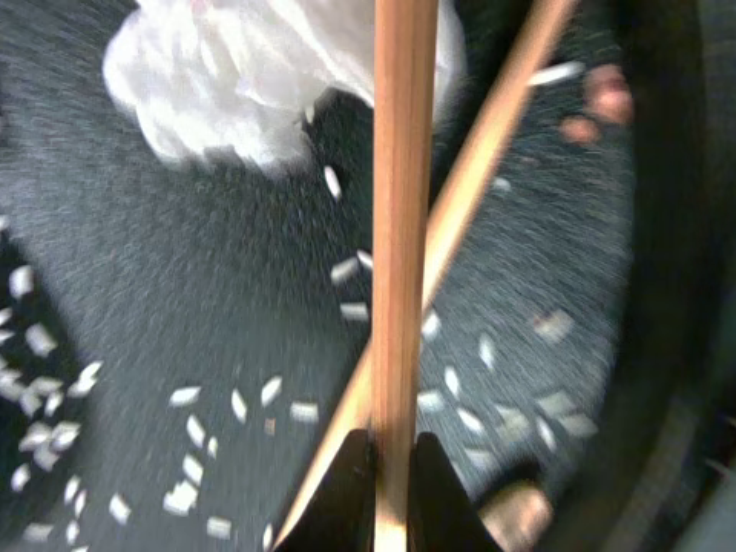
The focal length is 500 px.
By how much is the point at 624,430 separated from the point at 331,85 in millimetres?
95

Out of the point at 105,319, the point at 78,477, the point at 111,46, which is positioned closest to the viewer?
the point at 111,46

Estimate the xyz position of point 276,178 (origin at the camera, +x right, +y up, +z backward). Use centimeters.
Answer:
(-1.8, 1.9, -10.0)

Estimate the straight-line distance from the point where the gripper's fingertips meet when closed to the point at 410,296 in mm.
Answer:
35

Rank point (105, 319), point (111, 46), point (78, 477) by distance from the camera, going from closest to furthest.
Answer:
point (111, 46), point (105, 319), point (78, 477)

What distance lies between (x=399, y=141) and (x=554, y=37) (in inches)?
1.45

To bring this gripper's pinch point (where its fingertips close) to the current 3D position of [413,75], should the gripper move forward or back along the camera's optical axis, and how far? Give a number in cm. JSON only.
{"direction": "back", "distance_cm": 2.5}

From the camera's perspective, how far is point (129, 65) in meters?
0.09

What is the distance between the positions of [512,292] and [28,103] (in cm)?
10.4

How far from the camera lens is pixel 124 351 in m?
0.12

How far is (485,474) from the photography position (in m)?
0.12

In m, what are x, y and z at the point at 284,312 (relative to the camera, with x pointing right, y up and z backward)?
(-0.018, -0.008, -0.111)

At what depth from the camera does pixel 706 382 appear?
0.10 metres

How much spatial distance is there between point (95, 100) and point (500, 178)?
0.262ft

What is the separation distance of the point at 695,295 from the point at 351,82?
0.08 m

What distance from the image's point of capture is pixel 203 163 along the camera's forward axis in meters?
0.10

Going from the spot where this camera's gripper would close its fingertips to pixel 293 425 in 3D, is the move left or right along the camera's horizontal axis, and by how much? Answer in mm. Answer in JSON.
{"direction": "left", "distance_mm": 21}

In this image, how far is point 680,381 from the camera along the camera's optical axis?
100mm

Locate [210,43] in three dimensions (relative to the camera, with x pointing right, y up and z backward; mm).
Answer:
(-27, 41, -87)

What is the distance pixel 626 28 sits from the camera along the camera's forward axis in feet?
0.27

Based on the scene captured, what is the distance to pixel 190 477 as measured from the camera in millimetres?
133

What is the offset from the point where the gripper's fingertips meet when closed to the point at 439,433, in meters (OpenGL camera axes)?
(0.015, -0.003, -0.024)

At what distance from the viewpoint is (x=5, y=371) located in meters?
0.12

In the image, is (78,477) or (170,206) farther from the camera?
(78,477)

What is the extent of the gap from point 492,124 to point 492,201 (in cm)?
1.5

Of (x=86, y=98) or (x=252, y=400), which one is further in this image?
(x=252, y=400)
